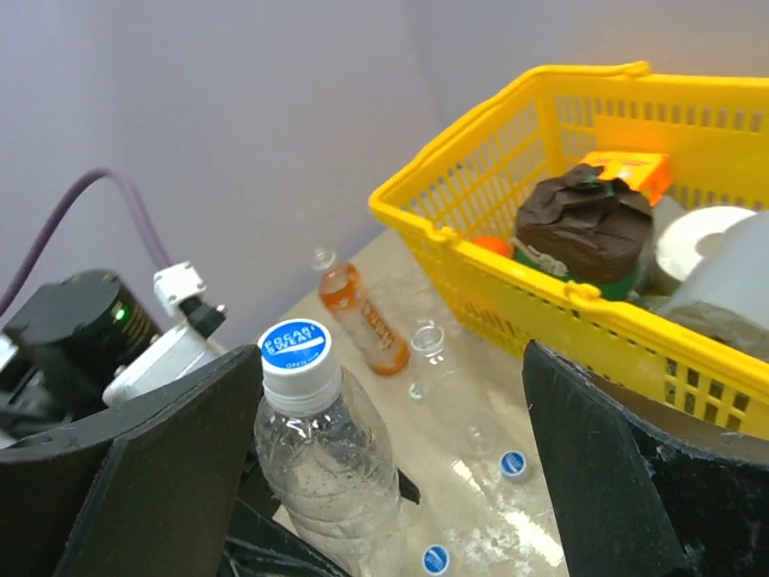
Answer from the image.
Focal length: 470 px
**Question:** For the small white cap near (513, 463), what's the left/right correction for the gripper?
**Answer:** 0.130 meters right, approximately.

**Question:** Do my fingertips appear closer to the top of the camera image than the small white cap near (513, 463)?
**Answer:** Yes.

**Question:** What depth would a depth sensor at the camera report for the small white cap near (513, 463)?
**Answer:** 0.508 meters or so.

